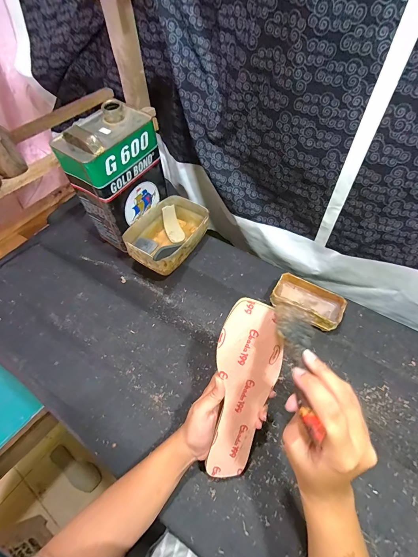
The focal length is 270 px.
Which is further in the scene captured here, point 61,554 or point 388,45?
point 388,45

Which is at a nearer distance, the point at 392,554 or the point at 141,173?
the point at 392,554

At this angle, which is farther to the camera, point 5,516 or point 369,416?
point 5,516

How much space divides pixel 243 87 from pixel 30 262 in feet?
1.944

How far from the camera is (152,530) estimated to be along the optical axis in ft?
1.158

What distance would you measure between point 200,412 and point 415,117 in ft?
1.784

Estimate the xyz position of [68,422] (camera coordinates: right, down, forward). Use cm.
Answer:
(-22.1, 22.6, 43.1)

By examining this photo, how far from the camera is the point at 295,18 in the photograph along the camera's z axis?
0.417m

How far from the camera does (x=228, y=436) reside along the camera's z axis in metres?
0.362

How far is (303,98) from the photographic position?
483mm

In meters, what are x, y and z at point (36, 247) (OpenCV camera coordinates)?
(-0.408, -0.073, 0.648)

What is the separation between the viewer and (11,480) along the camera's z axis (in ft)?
3.489

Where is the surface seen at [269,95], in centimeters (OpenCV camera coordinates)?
(11.6, -34.8, 52.2)

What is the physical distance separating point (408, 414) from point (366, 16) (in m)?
0.602

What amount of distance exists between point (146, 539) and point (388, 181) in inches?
26.39

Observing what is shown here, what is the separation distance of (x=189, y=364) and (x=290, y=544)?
266 mm

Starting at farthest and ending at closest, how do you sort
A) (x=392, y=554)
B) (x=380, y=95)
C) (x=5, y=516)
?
1. (x=5, y=516)
2. (x=380, y=95)
3. (x=392, y=554)

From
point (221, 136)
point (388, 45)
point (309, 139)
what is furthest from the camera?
point (221, 136)

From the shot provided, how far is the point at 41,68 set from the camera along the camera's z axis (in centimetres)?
72.6

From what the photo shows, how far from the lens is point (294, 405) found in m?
0.226

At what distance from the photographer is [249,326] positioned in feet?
1.105

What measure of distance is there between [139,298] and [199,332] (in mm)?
152

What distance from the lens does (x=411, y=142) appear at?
450 mm
